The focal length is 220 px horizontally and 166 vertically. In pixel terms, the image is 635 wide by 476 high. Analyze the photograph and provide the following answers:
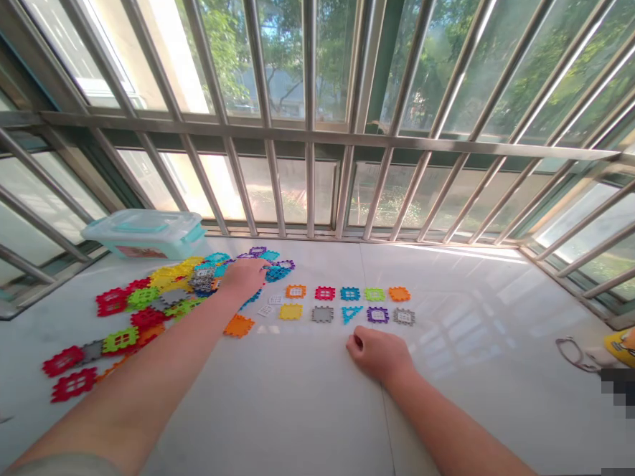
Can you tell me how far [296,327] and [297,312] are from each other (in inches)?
1.85

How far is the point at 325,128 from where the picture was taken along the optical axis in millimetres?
572

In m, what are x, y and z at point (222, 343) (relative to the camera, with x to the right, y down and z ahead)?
(-0.194, 0.289, 0.467)

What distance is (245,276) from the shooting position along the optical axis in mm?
491

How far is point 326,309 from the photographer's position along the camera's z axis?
21.12 inches

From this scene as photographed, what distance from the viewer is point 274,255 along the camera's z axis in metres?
0.738

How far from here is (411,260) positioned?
0.879m

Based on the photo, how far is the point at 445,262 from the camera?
2.858 ft

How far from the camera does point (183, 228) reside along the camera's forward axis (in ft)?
2.234

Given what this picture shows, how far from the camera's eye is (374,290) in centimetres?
58.4

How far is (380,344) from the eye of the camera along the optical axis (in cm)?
39.5

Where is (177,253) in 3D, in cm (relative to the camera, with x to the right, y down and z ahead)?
(-39.6, 6.0, 68.0)

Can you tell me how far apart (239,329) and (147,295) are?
0.266 m

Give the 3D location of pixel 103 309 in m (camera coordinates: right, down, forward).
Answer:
(-0.488, 0.221, 0.556)

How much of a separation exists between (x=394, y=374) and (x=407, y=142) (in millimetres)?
652

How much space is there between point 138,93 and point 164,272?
6.074ft
